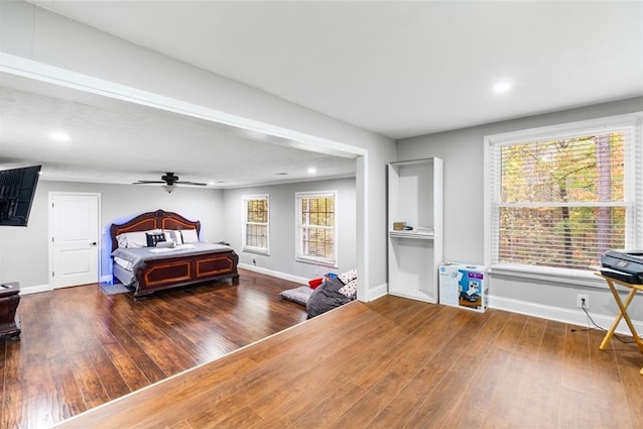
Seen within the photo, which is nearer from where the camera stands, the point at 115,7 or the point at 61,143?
the point at 115,7

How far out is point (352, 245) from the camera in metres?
6.43

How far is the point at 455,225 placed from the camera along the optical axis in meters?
3.85

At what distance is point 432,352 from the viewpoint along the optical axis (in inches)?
97.6

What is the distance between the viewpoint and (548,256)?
10.8 ft

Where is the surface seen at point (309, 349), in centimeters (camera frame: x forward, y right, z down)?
(253, -10, 118)

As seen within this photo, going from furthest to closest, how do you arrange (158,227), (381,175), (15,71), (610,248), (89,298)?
(158,227)
(89,298)
(381,175)
(610,248)
(15,71)

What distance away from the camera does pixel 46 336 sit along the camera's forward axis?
3.86m

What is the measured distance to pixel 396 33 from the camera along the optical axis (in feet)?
5.66

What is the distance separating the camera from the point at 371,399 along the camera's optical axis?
1.87 m

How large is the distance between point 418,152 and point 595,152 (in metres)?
1.88

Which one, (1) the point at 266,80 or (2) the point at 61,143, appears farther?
(2) the point at 61,143

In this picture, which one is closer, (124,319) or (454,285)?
(454,285)

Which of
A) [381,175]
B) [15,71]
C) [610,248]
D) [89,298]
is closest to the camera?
[15,71]

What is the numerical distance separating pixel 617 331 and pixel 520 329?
891mm

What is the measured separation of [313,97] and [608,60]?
7.21ft

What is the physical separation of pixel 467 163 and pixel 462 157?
0.09 m

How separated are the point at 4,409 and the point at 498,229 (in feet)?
16.8

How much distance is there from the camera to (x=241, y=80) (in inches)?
91.3

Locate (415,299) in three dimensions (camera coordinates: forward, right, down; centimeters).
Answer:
(389, 127, 114)

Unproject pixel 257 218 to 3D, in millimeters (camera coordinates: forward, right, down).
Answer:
(8695, -1925, 120)

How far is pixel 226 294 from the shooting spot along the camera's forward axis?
6.09 m

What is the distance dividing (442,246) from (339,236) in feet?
9.90
